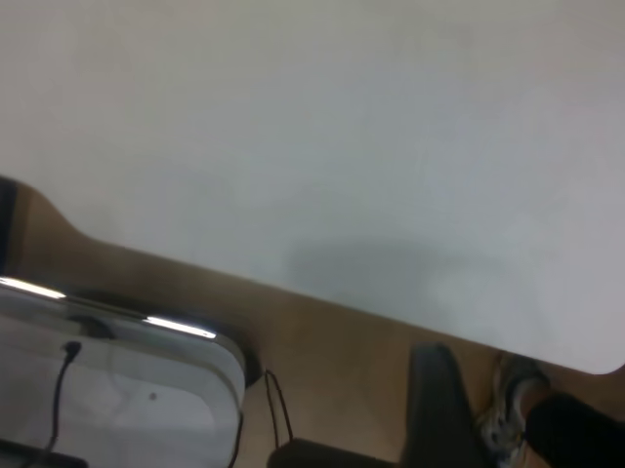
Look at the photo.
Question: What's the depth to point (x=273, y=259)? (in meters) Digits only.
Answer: 0.421

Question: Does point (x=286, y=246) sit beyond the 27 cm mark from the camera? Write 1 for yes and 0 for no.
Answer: 1

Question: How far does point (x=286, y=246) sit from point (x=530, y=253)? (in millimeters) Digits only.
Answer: 177

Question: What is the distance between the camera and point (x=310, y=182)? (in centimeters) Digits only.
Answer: 42.3

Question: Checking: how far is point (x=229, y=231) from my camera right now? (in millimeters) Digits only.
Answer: 419

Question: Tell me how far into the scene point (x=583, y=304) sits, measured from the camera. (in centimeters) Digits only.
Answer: 43.6

